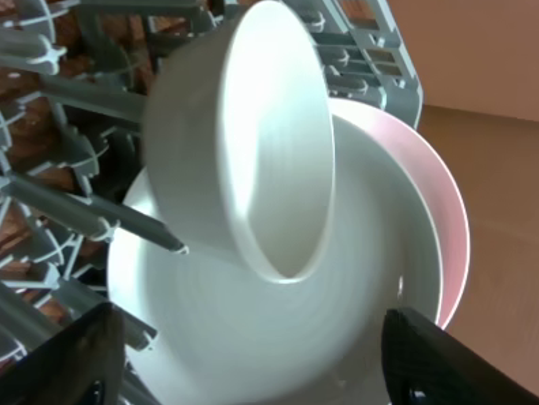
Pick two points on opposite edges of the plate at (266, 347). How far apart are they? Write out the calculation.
Physical size ~ 18.0 cm
Edge pixels: (140, 378), (433, 225)
Size in pixels = sqrt((433 - 140)**2 + (378 - 225)**2) = 331 px
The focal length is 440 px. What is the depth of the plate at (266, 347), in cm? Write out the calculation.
Distance = focal length * physical size / size in pixels = 440 * 18.0 / 331 = 23.9 cm
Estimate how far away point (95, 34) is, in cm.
24.2
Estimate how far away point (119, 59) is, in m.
0.244
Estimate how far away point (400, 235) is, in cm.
23.8
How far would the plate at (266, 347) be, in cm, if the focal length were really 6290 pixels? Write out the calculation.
Distance = focal length * physical size / size in pixels = 6290 * 18.0 / 331 = 342.1 cm
